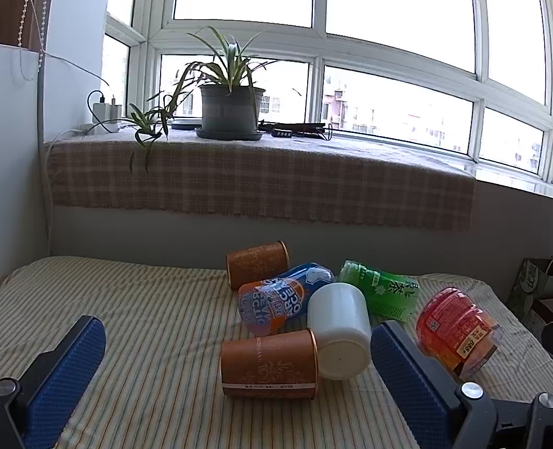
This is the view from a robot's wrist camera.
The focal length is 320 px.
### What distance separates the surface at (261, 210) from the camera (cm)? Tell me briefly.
In camera coordinates, the surface at (261, 210) has a depth of 59.7cm.

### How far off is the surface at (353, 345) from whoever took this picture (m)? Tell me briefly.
The distance between the lens and the surface at (353, 345) is 0.285m.

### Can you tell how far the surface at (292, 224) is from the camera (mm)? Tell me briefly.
From the lens, the surface at (292, 224) is about 612mm away.

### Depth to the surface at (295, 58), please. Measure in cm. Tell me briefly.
Measured from the camera, the surface at (295, 58) is 120.1cm away.

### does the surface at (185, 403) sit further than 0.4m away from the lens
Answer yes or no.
no

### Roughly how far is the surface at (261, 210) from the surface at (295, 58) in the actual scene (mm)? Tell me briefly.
Taking depth into account, the surface at (261, 210) and the surface at (295, 58) are 900mm apart.

